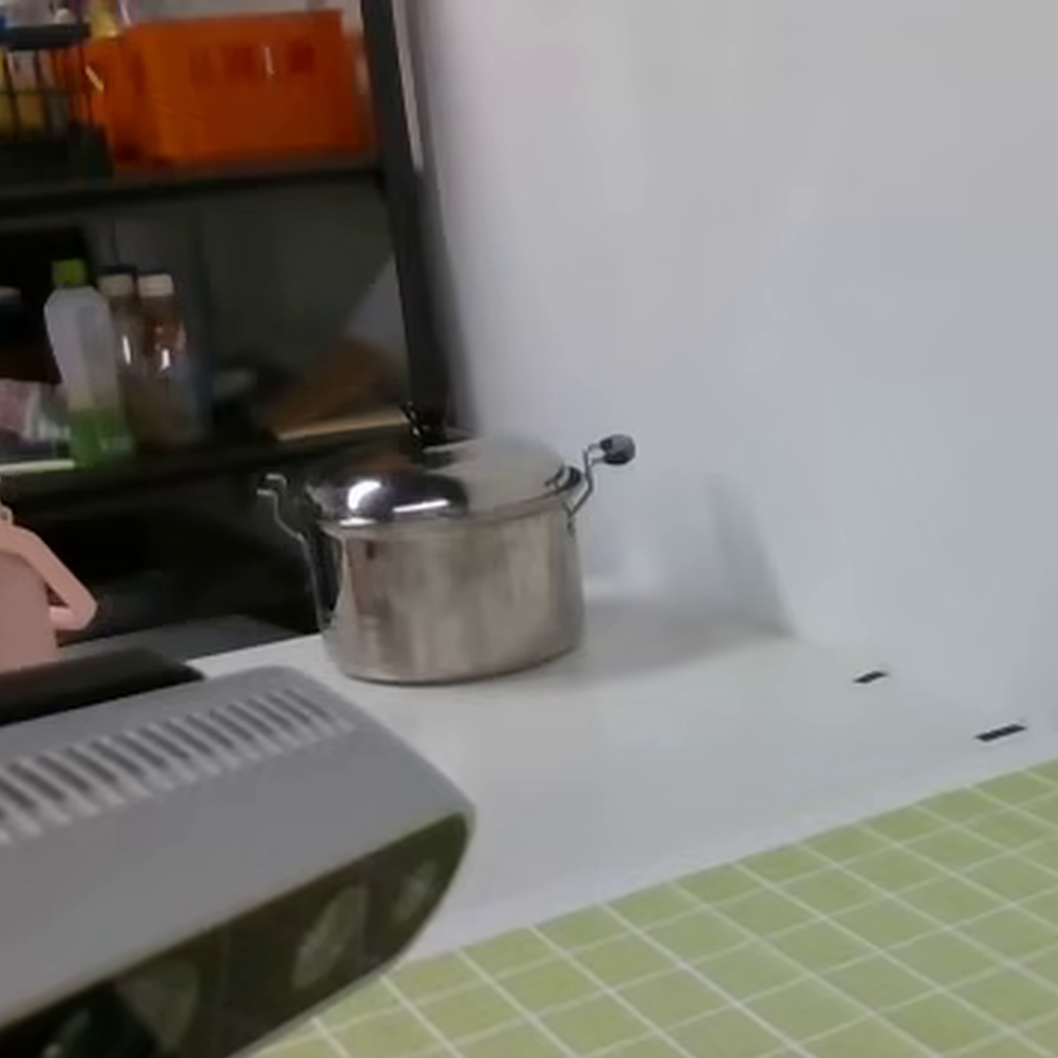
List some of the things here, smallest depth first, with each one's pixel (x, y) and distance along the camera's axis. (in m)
1. stainless steel pot: [450, 562]; 1.270 m
2. orange plastic crate: [214, 90]; 1.701 m
3. green plastic bottle: [78, 320]; 1.728 m

